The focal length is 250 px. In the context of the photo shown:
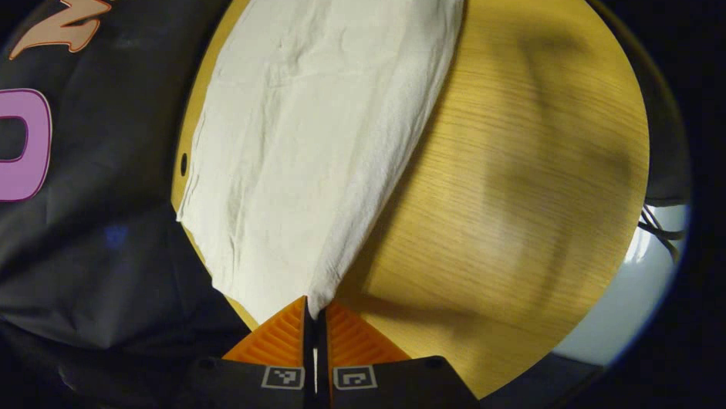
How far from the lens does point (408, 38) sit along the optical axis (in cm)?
11.3

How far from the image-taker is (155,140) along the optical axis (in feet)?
1.243

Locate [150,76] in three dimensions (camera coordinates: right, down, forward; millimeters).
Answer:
(-426, -310, 299)

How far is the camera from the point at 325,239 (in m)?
0.156

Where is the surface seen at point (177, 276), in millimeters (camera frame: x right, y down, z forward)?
(-413, 197, 426)

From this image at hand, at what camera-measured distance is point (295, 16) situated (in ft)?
0.583

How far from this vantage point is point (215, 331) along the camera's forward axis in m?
0.450

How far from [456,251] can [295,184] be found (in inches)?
4.99

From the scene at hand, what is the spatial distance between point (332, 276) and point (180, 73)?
0.581m

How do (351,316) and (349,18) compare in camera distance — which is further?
(349,18)

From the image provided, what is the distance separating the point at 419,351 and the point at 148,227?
59.1 cm

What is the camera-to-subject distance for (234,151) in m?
0.243

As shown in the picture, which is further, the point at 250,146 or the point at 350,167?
the point at 250,146

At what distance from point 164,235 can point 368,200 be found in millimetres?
552

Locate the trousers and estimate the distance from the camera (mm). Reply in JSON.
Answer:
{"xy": [319, 123], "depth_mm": 164}

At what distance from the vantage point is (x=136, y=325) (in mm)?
307

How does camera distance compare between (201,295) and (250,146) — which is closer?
(250,146)

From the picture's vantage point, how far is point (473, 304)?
10.8cm
